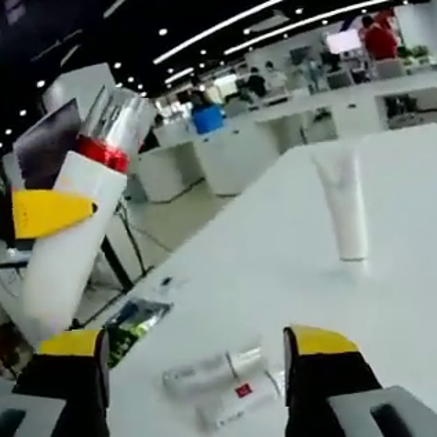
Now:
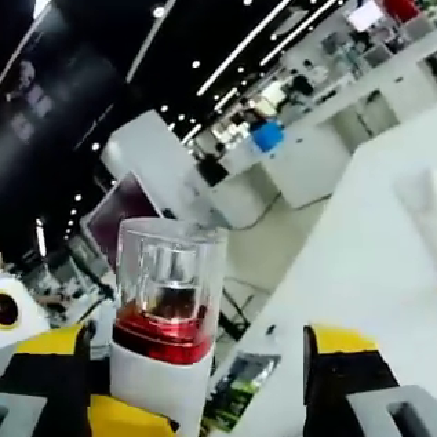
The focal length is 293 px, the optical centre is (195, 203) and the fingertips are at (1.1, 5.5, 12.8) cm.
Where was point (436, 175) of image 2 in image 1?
[355, 156]
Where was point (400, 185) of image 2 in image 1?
[321, 156]
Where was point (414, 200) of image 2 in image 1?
[332, 172]
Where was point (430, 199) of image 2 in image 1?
[347, 175]
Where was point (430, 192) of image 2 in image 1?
[348, 169]
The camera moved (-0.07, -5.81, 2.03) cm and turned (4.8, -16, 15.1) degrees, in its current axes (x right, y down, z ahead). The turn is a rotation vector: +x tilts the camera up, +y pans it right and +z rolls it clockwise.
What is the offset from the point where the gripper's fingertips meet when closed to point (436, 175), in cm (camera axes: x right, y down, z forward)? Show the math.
Same point in image 1: (355, 156)
Lens distortion: too large to triangulate
Estimated depth ~ 22.2 cm
Right of the camera ~ 24.5 cm
Down from the camera ~ -2.8 cm
From the fingertips = (right, down, depth) - fingertips = (24.5, -2.8, 22.2) - (1.1, 5.5, 12.8) = (23.4, -8.3, 9.4) cm
Between the fingers? no
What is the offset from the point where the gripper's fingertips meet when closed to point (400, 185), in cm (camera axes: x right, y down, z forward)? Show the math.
Same point in image 1: (321, 156)
Lens distortion: significant, but it mostly cancels in the depth
Corrected for the turn = (321, 156) rotated by (-4.8, 16, -15.1) degrees = (413, 127)
Disparity in y = 127 - 185 = -58 px
Pixels from centre = 127 - 203 = -76 px
Depth = (focal length * move down - pixels from centre * move ahead) / disparity = (293 * (-5.81) - (-76) * 2.03) / (-58) = (-1702.33 - (-154.28)) / (-58) = -1548.05 / (-58) = 26.7 cm
Right of the camera ~ 22.7 cm
Down from the camera ~ -2.0 cm
From the fingertips = (right, down, depth) - fingertips = (22.7, -2.0, 26.7) - (1.1, 5.5, 12.8) = (21.6, -7.5, 13.9) cm
Between the fingers? no
